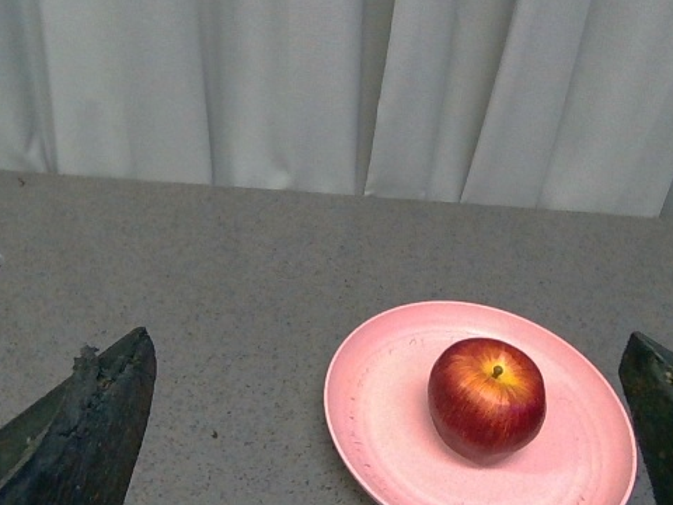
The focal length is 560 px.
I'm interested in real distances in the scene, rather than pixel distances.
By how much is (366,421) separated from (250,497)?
0.10 m

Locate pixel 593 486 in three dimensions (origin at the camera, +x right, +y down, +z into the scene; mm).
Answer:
(176, 160, 384)

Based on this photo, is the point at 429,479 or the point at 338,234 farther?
the point at 338,234

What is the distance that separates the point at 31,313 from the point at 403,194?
17.71 inches

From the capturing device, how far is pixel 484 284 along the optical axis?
591mm

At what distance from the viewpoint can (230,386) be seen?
1.482 ft

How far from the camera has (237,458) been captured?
397 millimetres

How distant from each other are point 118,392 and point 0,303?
1.715 feet

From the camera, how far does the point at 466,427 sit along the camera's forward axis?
14.58 inches

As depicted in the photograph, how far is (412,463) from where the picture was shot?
39.6 cm

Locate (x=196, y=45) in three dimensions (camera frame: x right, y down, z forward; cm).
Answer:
(-15.9, -23.6, 63.3)

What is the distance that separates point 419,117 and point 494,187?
137 millimetres

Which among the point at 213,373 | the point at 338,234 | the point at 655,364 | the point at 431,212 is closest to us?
the point at 655,364

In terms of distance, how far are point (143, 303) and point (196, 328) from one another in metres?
0.07

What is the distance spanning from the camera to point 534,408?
0.37m

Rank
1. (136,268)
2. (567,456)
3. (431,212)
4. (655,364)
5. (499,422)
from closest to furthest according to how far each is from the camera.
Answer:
(655,364) → (499,422) → (567,456) → (136,268) → (431,212)

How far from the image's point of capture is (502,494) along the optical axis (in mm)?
381

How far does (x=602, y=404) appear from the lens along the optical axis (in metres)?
0.43

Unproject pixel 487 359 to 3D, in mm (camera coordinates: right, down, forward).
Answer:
(104, 74, 387)

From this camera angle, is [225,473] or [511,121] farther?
[511,121]

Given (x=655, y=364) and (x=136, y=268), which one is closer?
(x=655, y=364)

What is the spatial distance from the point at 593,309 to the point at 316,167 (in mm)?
365

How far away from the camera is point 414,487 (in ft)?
1.25
